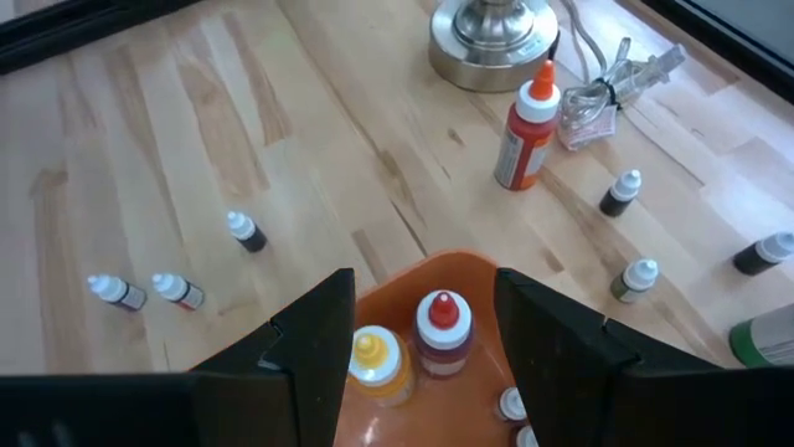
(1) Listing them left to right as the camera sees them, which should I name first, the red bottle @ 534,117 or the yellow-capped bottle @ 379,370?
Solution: the yellow-capped bottle
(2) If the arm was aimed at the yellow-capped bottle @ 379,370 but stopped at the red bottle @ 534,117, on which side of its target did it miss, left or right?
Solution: right
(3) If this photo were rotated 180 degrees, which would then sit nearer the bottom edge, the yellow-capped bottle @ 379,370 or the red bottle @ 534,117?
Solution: the red bottle
